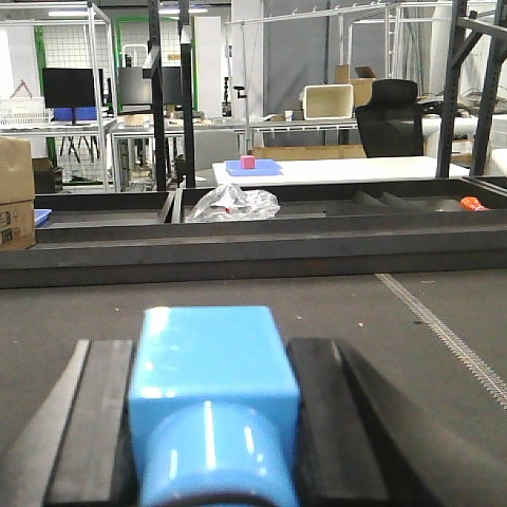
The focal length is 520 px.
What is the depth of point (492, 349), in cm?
70.8
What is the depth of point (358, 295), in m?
0.894
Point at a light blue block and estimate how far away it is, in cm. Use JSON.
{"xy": [214, 396], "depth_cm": 8.7}
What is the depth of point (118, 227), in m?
1.200
